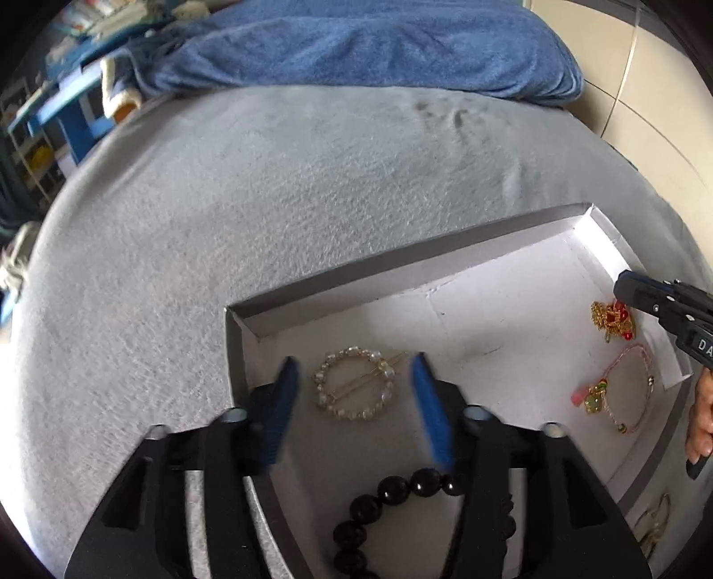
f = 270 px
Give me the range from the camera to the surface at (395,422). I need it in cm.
11.9 centimetres
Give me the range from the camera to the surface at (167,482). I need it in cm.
4.8 centimetres
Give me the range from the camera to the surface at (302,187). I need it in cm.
21.7 centimetres
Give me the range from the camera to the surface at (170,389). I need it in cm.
12.1 centimetres
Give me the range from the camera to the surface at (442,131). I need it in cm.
29.7 centimetres
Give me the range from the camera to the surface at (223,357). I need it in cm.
13.5 centimetres
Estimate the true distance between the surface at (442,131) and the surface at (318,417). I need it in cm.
34.7 centimetres
